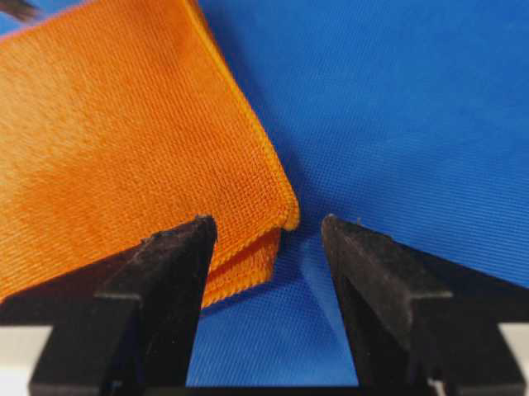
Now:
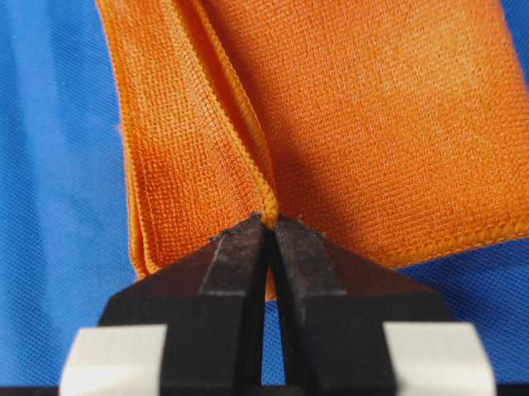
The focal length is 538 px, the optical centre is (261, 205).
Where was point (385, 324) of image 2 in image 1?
on the gripper
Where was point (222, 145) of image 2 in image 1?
out of view
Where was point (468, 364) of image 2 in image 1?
on the gripper
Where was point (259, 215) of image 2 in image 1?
moved
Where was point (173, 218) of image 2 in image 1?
out of view
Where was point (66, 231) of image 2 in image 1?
out of view
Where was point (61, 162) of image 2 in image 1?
out of view
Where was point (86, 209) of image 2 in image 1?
out of view
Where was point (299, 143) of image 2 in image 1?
out of view
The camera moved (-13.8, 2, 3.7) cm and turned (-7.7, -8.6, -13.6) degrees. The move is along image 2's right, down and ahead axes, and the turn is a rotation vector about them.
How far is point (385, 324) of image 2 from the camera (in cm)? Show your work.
In image 1: it moves with the camera, so can't triangulate
Estimated depth ~ 8.4 cm
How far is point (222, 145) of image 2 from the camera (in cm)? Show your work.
In image 1: out of view, so can't triangulate
Estimated depth ~ 16.8 cm
